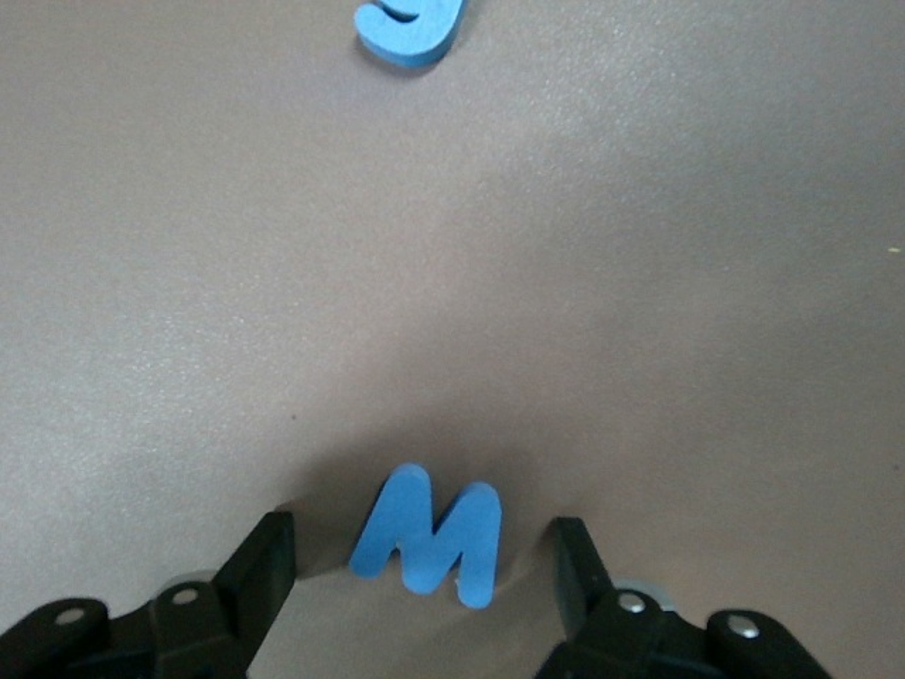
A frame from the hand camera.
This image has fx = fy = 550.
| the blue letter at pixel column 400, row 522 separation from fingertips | 3.1 cm |
